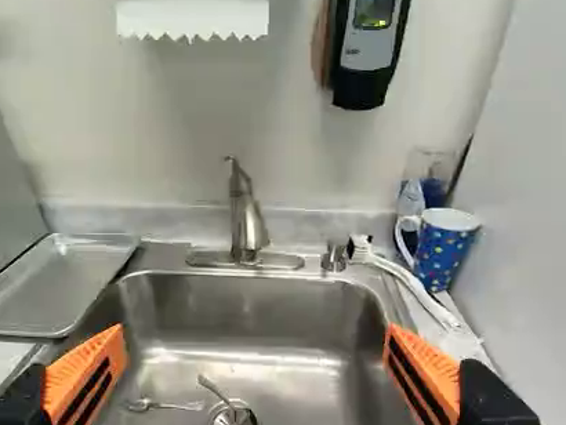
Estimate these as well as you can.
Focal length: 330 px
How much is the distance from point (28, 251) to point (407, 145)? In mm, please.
approximately 807 millimeters

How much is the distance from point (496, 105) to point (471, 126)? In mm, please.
approximately 94 millimeters

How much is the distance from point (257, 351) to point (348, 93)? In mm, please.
approximately 518 millimeters

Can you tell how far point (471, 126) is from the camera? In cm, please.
approximately 65 centimeters

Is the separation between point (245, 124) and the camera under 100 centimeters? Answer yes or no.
yes

